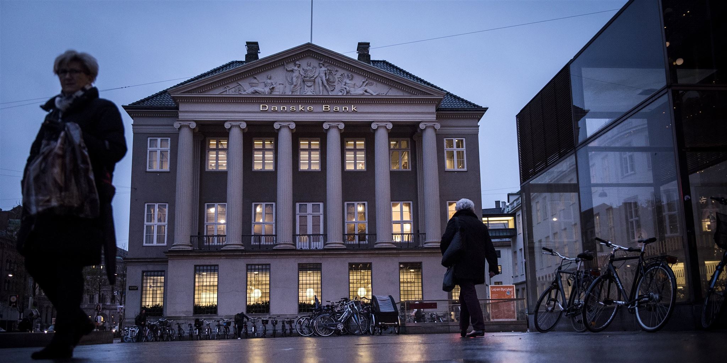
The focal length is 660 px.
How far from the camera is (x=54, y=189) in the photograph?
433cm

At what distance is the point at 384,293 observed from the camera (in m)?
39.8

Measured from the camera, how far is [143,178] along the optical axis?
141ft

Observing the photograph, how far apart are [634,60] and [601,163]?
2577 mm

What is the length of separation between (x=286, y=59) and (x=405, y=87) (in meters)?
7.91

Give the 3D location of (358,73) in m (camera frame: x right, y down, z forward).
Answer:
(-0.33, -7.06, 43.16)

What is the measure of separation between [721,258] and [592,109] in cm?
542

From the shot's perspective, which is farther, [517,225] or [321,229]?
[517,225]

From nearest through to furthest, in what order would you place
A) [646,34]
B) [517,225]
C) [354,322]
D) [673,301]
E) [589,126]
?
[673,301]
[646,34]
[589,126]
[354,322]
[517,225]

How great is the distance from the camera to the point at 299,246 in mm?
42125

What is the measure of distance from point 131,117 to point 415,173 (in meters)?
19.1

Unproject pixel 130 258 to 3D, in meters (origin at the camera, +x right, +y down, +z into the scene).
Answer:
(-14.57, 4.83, 41.47)

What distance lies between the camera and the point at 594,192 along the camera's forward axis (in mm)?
14820

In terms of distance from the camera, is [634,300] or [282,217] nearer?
[634,300]

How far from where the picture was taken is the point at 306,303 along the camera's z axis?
40031 mm

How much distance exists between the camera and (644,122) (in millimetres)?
12359

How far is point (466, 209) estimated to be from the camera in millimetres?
9898

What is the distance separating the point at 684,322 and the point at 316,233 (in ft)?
109

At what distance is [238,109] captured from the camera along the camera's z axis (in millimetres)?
41781

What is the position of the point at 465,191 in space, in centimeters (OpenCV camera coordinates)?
(677, 67, 4400)

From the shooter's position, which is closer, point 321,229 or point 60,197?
point 60,197

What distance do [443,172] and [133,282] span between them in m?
21.1

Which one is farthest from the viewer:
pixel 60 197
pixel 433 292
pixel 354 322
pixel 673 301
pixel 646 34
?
pixel 433 292
